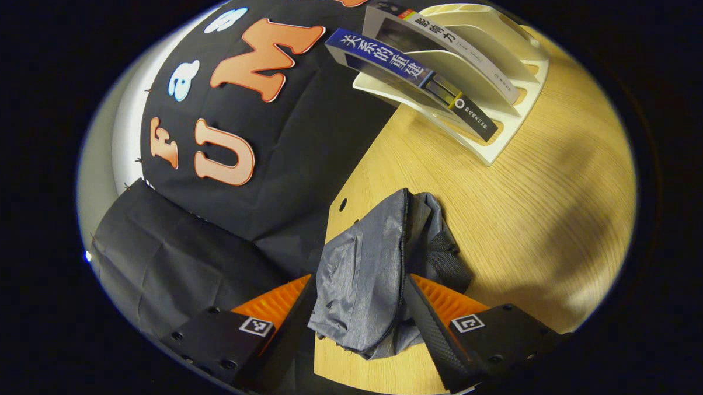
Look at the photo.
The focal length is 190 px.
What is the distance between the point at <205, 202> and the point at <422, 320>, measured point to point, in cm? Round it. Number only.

109

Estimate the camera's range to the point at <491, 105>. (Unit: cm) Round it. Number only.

17

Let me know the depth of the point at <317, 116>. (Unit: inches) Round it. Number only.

23

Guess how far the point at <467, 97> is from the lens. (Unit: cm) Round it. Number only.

16

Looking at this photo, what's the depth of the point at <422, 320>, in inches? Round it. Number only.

3

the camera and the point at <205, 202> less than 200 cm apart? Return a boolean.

true

